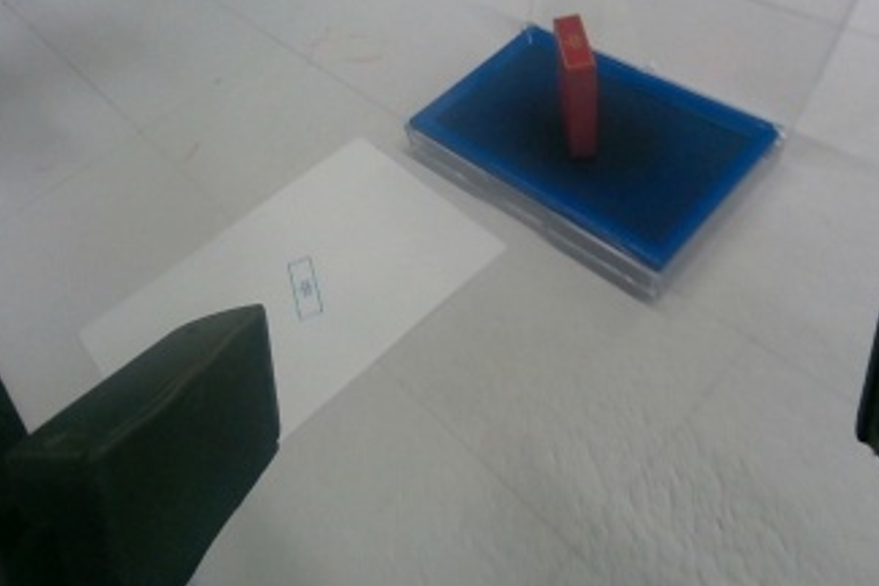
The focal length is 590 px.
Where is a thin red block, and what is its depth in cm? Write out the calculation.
Pixel: (573, 52)
Edges: (572, 17), (585, 155)
Size in the image = √((585 - 572)² + (155 - 17)²) = 139 px
True size ≈ 5.0 cm
Depth = focal length × true size / size in the image = 590 × 5.0 / 139 = 21.2 cm
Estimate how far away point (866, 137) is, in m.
0.244
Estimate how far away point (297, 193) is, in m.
0.271
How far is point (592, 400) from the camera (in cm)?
19.7
